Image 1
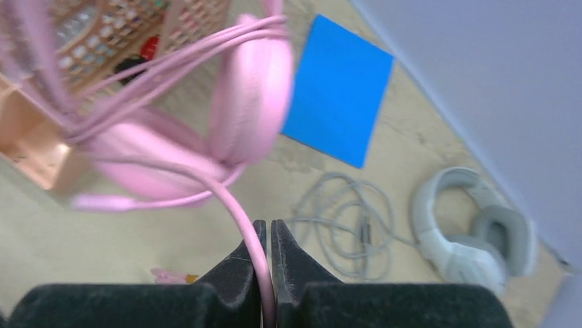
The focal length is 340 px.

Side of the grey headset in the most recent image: right.
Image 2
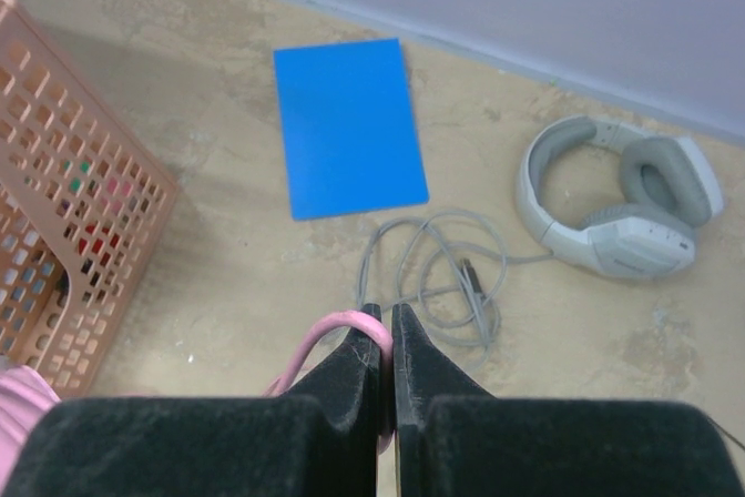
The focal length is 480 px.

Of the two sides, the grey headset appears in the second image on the right.
